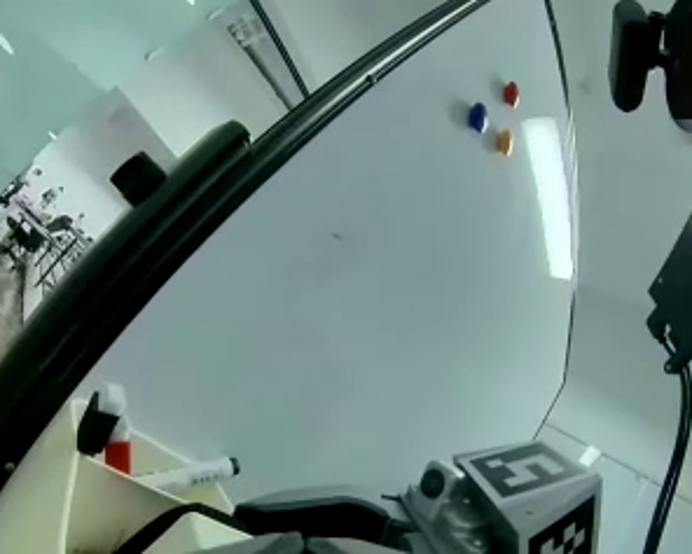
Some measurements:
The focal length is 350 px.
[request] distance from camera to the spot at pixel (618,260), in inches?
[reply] around 109 in
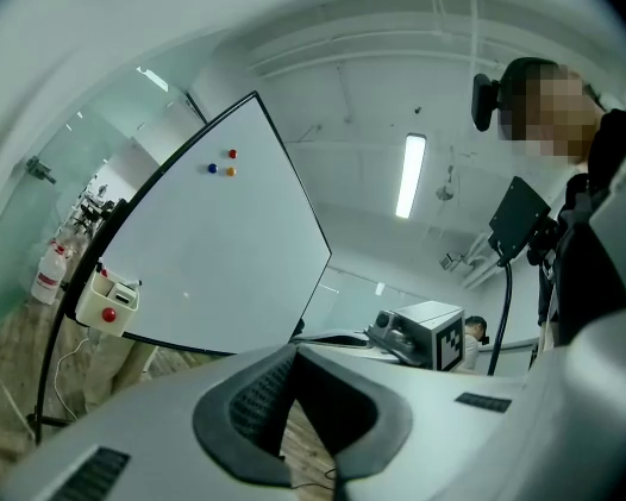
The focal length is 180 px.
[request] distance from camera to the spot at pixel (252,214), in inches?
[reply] around 26 in
